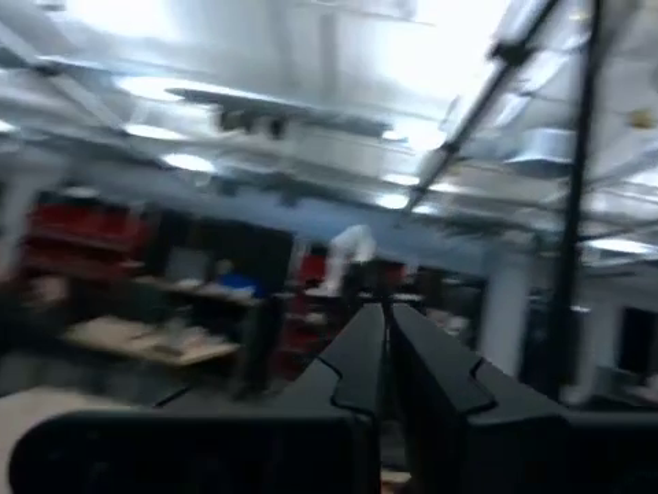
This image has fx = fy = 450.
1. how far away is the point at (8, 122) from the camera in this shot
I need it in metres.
4.2 m.
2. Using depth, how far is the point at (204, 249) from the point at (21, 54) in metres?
1.9 m.
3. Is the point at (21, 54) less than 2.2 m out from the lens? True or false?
False.
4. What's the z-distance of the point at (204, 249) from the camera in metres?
4.0 m.
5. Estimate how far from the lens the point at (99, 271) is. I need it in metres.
3.8 m.
